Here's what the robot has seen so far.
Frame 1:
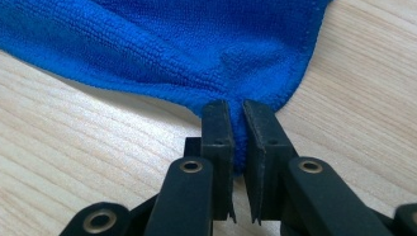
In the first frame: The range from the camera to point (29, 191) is 109 millimeters.
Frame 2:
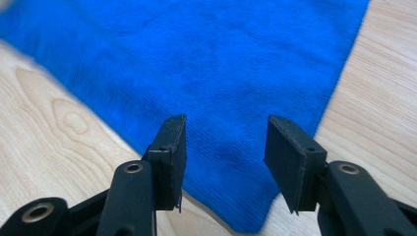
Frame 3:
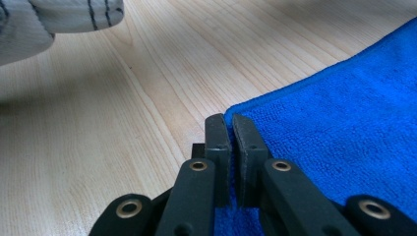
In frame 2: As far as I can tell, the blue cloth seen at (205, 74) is 172 millimeters from the camera.
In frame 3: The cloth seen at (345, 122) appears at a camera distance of 114 millimeters.
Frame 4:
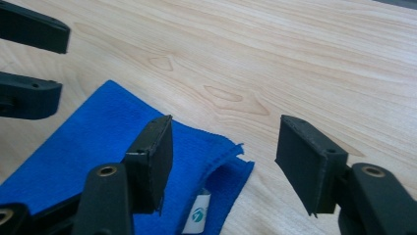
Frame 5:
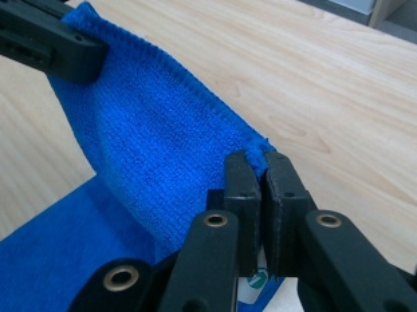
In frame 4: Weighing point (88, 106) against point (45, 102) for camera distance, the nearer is point (45, 102).
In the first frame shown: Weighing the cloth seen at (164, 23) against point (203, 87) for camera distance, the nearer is point (203, 87).
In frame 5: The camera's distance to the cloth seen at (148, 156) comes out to 129 millimeters.
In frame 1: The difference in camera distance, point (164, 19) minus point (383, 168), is 28 millimeters.
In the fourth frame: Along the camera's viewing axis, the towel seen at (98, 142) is 163 millimeters out.
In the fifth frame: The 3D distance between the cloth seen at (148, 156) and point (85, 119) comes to 38 millimeters.
